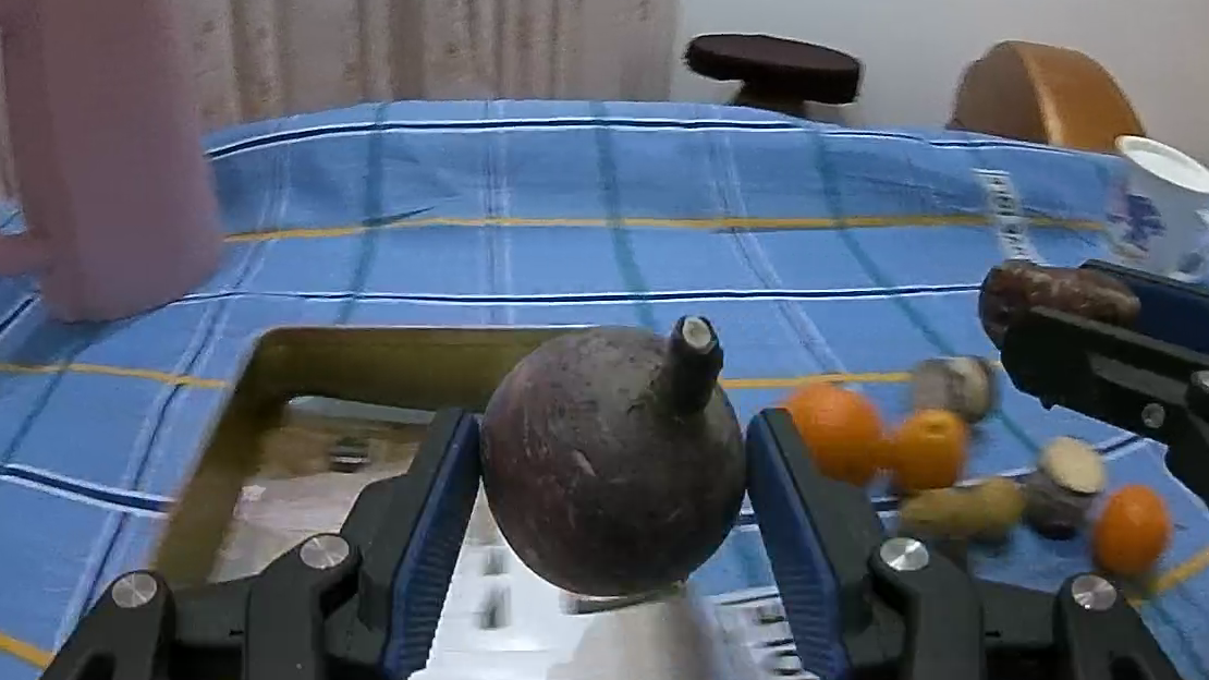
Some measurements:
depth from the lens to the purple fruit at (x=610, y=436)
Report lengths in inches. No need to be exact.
4 in
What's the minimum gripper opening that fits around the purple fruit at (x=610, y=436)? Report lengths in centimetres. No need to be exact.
4 cm
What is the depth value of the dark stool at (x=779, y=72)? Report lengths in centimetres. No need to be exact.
206 cm
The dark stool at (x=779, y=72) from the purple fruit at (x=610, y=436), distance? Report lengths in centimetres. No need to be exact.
212 cm
